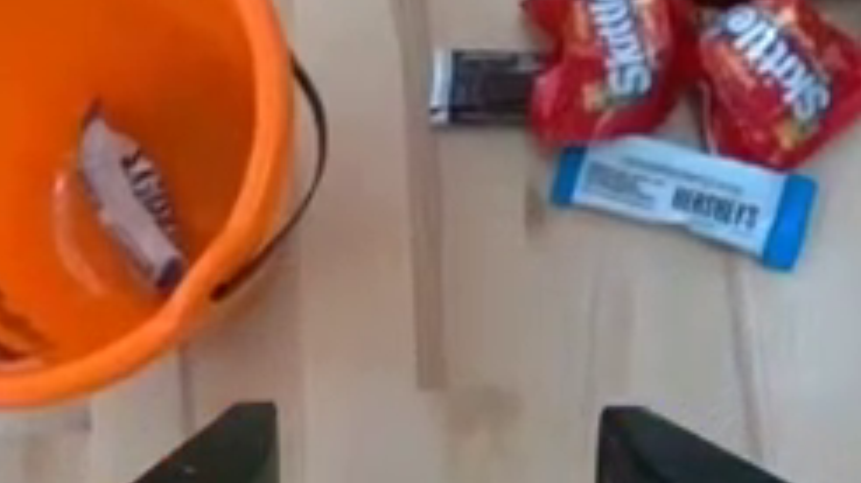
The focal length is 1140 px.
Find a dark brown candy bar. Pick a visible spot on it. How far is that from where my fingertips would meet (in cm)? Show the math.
Where the fingertips would meet: pixel (444, 454), depth ≈ 11.0 cm
Dark brown candy bar: pixel (481, 75), depth ≈ 43.9 cm
Forward = object depth - fingertip depth = 43.9 - 11.0 = 32.9 cm
Right of the fingertips ≈ 4.5 cm
Down from the fingertips ≈ -8.9 cm
Distance = √(forward² + right² + down²) = √(32.9² + 4.5² + (-8.9)²) = 34.4 cm
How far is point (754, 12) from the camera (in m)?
0.408
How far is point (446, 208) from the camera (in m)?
0.442
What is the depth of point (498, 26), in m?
0.449
